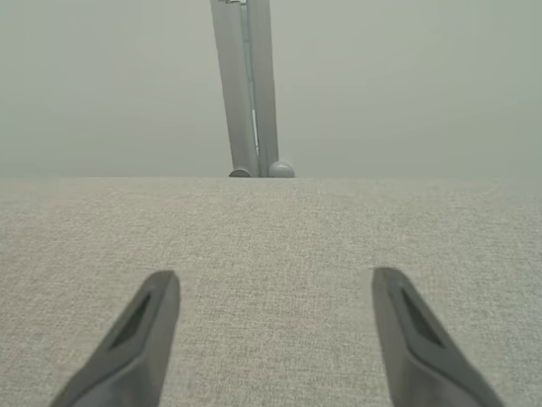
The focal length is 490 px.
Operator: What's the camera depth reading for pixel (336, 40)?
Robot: 65.6 centimeters.
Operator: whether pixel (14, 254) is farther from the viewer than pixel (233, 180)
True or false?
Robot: False.
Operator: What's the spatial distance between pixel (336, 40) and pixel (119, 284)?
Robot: 48.9 centimeters.
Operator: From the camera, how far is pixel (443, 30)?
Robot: 62.8 centimeters.
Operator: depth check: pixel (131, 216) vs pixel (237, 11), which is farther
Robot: Pixel (237, 11).
